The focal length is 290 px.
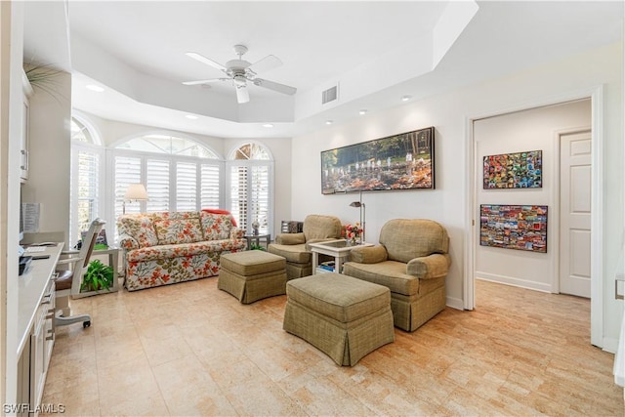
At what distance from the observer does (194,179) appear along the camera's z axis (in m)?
5.51

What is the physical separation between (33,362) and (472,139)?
3820mm

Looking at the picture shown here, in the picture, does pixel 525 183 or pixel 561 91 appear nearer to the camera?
pixel 561 91

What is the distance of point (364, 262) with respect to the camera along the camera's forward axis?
316 cm

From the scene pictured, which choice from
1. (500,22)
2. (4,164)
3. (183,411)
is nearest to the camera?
(4,164)

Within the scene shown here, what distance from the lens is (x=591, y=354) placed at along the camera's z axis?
223 centimetres

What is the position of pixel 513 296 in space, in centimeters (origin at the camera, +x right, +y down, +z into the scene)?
(252, 110, 361)

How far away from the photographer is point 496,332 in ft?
8.55

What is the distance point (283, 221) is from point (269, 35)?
3.31 metres

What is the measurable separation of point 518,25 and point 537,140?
7.82 feet

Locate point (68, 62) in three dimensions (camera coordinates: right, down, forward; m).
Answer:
(-2.29, -1.37, 2.71)

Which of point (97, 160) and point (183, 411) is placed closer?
point (183, 411)

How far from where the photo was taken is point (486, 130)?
4301mm

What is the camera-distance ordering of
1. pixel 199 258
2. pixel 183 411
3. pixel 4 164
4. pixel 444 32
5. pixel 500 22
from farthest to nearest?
pixel 199 258 → pixel 444 32 → pixel 500 22 → pixel 183 411 → pixel 4 164

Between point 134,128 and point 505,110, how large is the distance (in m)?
5.32

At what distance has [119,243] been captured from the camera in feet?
12.6

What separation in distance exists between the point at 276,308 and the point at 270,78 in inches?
115

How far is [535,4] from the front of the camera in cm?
185

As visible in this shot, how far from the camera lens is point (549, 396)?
1762 mm

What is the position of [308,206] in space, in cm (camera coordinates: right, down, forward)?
(-8, -4, 536)

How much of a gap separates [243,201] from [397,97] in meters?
3.61

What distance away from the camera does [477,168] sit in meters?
4.46

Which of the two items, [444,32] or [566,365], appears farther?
[444,32]
